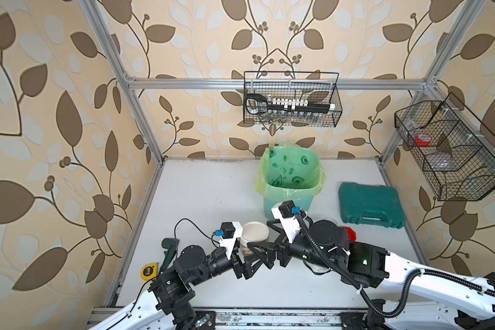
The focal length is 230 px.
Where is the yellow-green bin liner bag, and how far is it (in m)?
(287, 174), 1.003 m
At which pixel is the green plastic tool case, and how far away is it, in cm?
(374, 204), 98.3 cm
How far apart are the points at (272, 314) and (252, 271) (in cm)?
29.8
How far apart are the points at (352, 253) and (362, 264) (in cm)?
3.2
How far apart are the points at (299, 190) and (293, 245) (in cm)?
27.4
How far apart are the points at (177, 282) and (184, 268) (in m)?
0.08
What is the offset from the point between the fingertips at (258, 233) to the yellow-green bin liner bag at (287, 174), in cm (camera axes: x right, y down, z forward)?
12.5, -17.1, 38.7
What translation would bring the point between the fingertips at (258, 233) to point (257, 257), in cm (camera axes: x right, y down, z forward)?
-0.2, 5.3, -2.7
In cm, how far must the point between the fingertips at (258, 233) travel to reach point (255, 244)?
6.2
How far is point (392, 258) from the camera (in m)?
0.47
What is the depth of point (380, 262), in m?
0.47
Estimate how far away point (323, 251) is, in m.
0.46
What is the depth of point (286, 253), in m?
0.54
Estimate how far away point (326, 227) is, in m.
0.47
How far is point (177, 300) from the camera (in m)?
0.53
